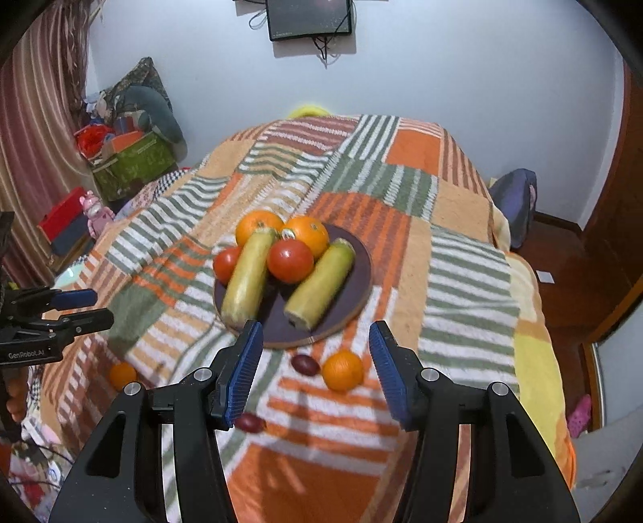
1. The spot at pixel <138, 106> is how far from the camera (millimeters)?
993 millimeters
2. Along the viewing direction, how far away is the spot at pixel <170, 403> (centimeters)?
6.3 centimeters
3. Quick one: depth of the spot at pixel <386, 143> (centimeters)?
50.4 centimeters
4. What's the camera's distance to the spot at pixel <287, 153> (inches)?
19.3 inches
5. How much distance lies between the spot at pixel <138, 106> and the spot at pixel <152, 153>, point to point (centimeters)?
34.6 centimeters
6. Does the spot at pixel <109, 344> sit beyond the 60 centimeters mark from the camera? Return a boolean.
false
